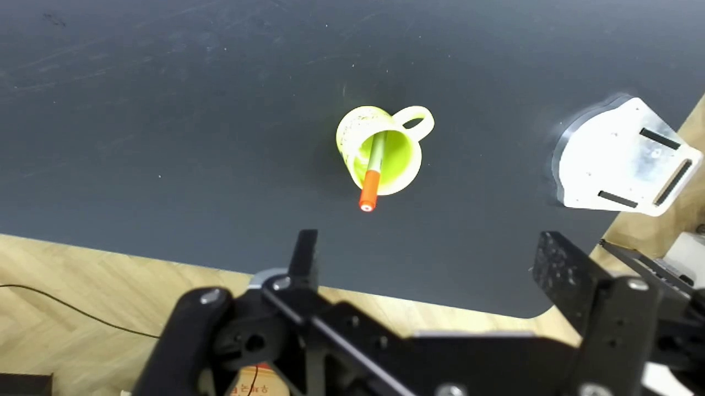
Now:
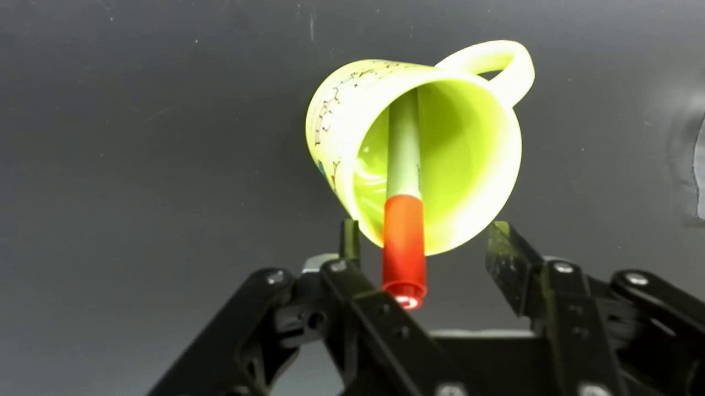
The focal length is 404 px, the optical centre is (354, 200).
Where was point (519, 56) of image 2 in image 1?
[427, 116]
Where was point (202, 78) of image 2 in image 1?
[294, 110]
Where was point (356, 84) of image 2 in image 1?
[359, 123]
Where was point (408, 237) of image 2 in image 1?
[372, 186]
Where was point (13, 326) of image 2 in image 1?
[197, 211]
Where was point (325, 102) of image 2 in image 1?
[346, 127]
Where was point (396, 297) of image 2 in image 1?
[364, 205]
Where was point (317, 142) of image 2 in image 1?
[341, 143]
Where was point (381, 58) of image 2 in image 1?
[375, 105]
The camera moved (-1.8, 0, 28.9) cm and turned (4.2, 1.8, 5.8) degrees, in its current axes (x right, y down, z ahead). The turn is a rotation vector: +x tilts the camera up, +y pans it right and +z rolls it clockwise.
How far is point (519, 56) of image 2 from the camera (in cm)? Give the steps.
In image 1: (427, 116)
Lens distortion: small
With the camera's turn undone = (427, 116) rotated by (-4.2, -1.8, -5.8) degrees = (406, 141)
Disparity in x = 406 − 519 = -113 px
Pixels from centre = 406 − 354 = 52 px
Depth = (focal length × move right − pixels from centre × move ahead) / disparity = (404 × (-1.8) − 52 × 28.9) / (-113) = (-727.2 − 1502.8) / (-113) = -2230 / (-113) = 19.7 cm
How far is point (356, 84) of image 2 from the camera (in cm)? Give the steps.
In image 1: (359, 123)
Lens distortion: small
With the camera's turn undone = (359, 123) rotated by (-4.2, -1.8, -5.8) degrees = (340, 154)
Disparity in y = 154 − 84 = 70 px
Pixels from centre = 154 − 200 = -46 px
Depth = (focal length × move down − pixels from centre × move ahead) / disparity = (404 × 0 − (-46) × 28.9) / 70 = (0 − (-1329.4)) / 70 = 1329.4 / 70 = 19.0 cm
